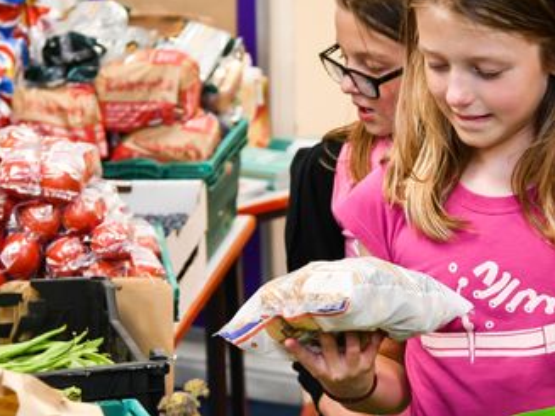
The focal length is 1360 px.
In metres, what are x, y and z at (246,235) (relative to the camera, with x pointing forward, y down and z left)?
(3.49, 0.07, 0.08)

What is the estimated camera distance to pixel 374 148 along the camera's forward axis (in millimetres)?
2135

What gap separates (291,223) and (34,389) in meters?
1.09

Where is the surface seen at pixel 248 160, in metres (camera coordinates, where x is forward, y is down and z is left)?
(4.06, -0.14, 0.09)

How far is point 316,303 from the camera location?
4.64ft

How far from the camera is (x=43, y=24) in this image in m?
3.35

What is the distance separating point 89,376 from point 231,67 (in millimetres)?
1929

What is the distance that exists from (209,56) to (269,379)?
1479mm

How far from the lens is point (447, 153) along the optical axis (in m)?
1.79

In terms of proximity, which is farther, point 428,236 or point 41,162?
point 41,162

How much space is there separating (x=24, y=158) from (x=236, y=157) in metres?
1.19

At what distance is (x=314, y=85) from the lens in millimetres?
4841

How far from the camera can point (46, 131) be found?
10.1 feet

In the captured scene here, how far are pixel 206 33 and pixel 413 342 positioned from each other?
1.99m

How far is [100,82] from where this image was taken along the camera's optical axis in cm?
319

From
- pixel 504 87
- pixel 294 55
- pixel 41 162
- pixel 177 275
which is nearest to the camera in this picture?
pixel 504 87

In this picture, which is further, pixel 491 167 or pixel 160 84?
pixel 160 84

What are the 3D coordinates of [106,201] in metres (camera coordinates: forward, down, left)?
(2.48, -0.01, 0.31)

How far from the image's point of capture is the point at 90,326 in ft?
6.76

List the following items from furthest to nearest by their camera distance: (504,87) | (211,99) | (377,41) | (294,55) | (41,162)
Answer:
1. (294,55)
2. (211,99)
3. (41,162)
4. (377,41)
5. (504,87)

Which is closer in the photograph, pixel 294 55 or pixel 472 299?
pixel 472 299

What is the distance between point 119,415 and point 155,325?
15.7 inches

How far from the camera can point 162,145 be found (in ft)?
10.4
